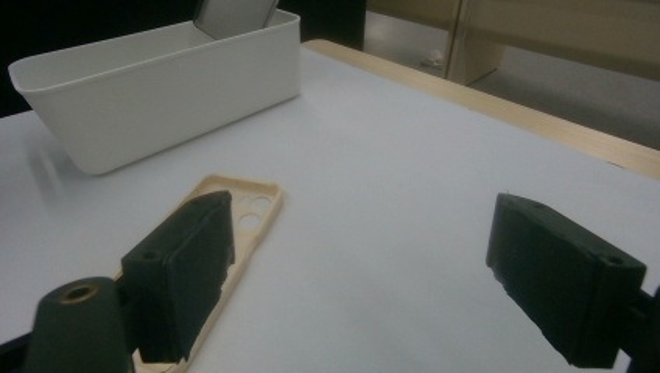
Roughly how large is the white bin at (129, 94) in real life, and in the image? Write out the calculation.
Actual span ≈ 25.4 cm
Opposite edges: (42, 120), (298, 62)
Span in pixels = √((298 - 42)² + (120 - 62)²) = 262 px
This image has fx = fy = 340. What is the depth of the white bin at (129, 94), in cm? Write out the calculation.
Depth = focal length × actual span / span in pixels = 340 × 25.4 / 262 = 33.0 cm
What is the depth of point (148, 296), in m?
0.063
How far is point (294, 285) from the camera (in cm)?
23.3
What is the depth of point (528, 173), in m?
0.313
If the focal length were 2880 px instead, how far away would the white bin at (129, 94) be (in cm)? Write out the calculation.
Depth = focal length × actual span / span in pixels = 2880 × 25.4 / 262 = 279.2 cm
